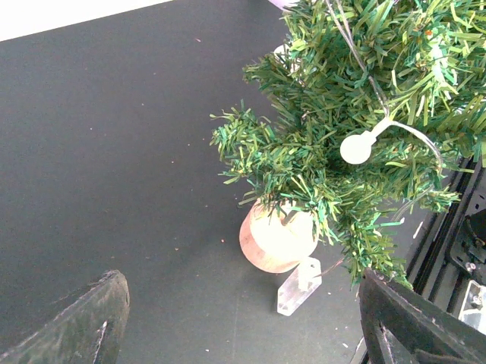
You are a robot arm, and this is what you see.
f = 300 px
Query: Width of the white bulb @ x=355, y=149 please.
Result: about 0.6 in
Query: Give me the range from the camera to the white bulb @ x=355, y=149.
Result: about 6.2 in
